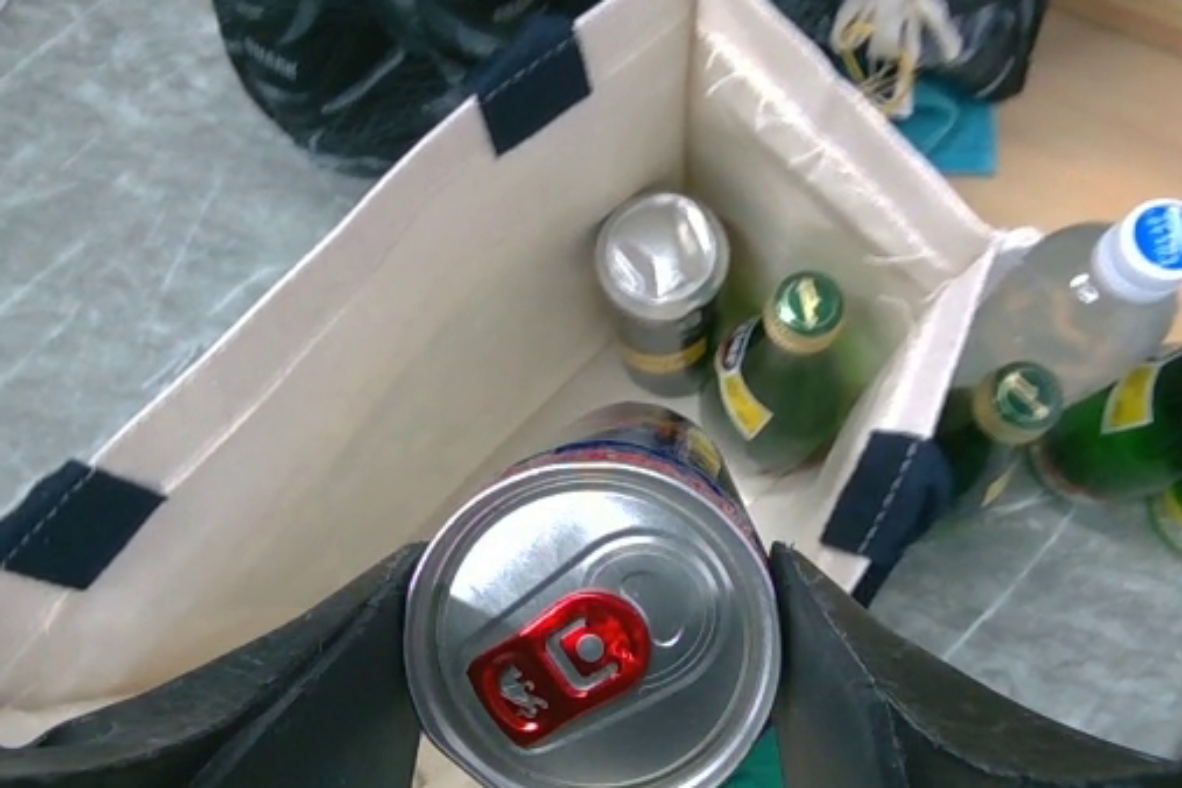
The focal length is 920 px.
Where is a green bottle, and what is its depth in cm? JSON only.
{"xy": [1164, 423], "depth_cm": 38.7}
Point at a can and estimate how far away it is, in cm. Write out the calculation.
Pixel: (595, 611)
Edge pixels: (418, 711), (761, 553)
Span in pixels = sqrt((761 - 418)^2 + (711 - 553)^2) = 378 px
True span ≈ 5.2 cm
Distance = focal length * true span / span in pixels = 920 * 5.2 / 378 = 12.7 cm
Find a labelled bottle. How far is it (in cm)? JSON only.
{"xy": [777, 395], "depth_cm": 38.4}
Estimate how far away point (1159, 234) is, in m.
0.31
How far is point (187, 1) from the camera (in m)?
0.58
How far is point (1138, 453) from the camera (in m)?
0.41
